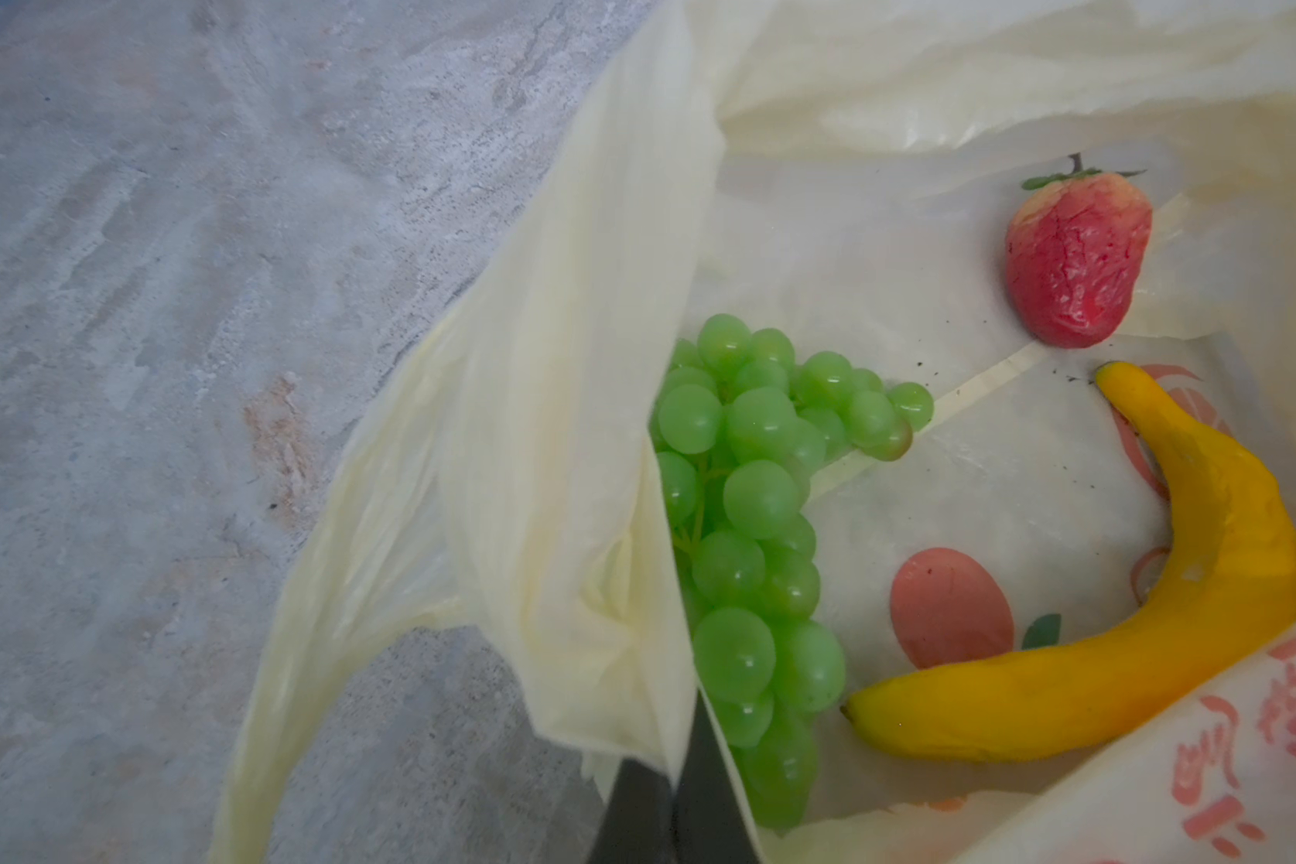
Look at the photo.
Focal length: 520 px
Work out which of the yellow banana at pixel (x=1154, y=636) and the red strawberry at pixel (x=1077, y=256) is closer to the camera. The closer one is the yellow banana.
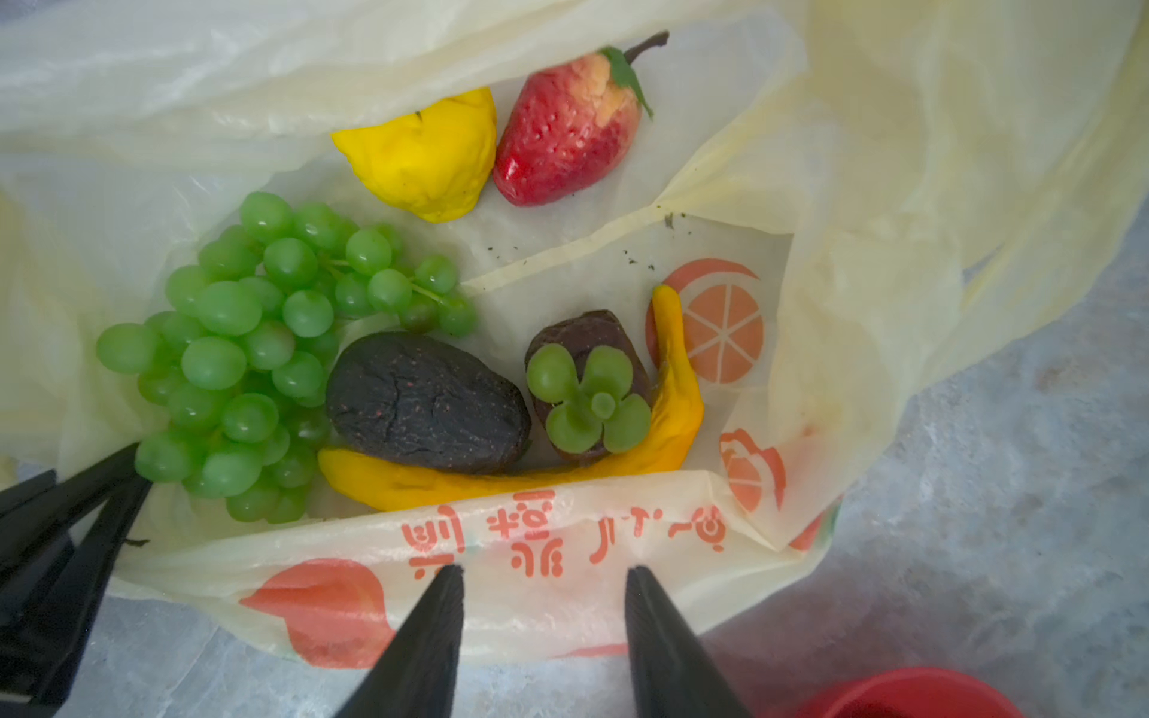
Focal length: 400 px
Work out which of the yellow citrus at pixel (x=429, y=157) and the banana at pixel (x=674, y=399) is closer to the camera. The closer one is the yellow citrus.
